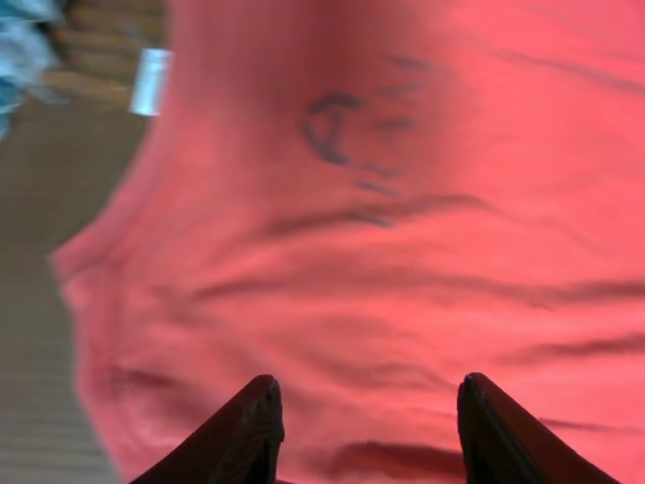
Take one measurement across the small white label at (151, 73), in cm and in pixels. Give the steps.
Actual span ~ 3.3 cm
Endpoints: (142, 114), (158, 48)
Span in pixels = sqrt((158 - 142)**2 + (114 - 48)**2) = 68 px
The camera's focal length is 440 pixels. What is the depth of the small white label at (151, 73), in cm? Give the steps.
Distance from the camera = focal length * actual span / span in pixels = 440 * 3.3 / 68 = 21.4 cm
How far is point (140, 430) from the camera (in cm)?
21.7
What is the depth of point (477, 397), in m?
0.08
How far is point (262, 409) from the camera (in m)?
0.08
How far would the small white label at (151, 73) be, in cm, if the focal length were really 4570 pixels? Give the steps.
Distance from the camera = focal length * actual span / span in pixels = 4570 * 3.3 / 68 = 221.8 cm
